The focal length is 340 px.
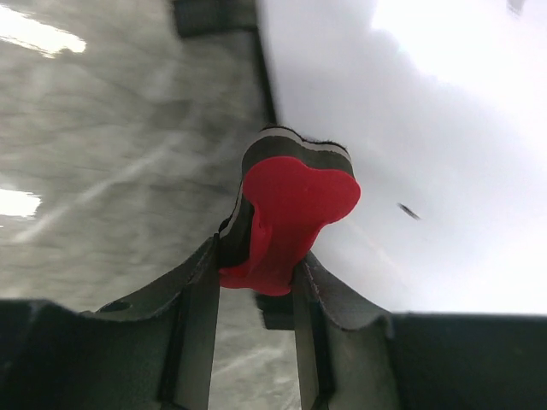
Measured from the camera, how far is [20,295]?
14.8cm

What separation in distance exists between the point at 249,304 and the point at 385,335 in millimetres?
177

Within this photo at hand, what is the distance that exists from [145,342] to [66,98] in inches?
4.53

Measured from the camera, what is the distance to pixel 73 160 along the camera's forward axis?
0.14 metres

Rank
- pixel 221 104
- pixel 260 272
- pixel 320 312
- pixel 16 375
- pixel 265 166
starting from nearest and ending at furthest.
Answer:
1. pixel 16 375
2. pixel 320 312
3. pixel 265 166
4. pixel 260 272
5. pixel 221 104

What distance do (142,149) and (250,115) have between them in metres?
0.05

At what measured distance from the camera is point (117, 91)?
138 millimetres

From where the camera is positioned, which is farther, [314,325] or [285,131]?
[285,131]

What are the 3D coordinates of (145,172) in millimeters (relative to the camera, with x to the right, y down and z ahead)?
(-58, -16, 154)

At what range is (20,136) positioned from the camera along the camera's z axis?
12.9 cm

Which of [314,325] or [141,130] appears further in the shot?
[141,130]

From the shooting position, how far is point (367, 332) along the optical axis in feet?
0.14

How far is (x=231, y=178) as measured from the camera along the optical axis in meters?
0.17

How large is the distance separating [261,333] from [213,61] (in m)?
0.16

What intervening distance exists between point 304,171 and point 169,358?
0.201 ft

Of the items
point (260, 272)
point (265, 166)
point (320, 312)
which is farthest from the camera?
point (260, 272)

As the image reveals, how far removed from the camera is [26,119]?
0.421 feet

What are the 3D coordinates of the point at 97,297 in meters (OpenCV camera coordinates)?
(-0.086, 0.045, 0.163)

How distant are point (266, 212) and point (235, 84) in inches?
3.03

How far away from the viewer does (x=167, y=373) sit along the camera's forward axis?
0.239ft

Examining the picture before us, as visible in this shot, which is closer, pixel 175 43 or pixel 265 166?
pixel 265 166

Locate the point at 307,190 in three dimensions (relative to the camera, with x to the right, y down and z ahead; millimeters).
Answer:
(11, -5, 105)

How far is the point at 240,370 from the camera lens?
8.68 inches
